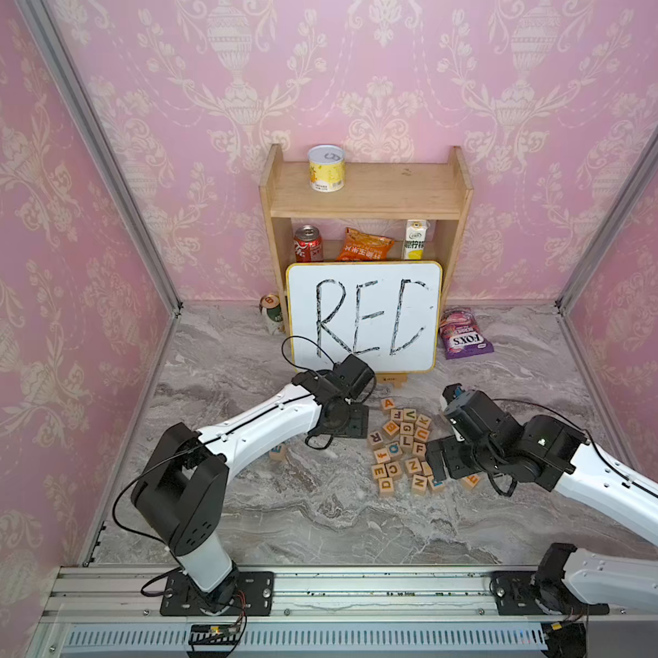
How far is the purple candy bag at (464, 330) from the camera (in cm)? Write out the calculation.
Physical size ≈ 15.2 cm
Endpoints: (459, 305), (470, 356)
Apparent size = sqrt((470 - 459)^2 + (356 - 305)^2) = 52 px
Focal length ≈ 410 px
Distance from the camera = focal length * physical size / apparent size = 410 * 15.2 / 52 = 119.8 cm
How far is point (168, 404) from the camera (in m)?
1.02
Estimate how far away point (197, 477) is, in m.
0.45
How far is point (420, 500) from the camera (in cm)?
86.6
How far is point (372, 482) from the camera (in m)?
0.88
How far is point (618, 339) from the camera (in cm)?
103.8
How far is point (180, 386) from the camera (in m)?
1.06
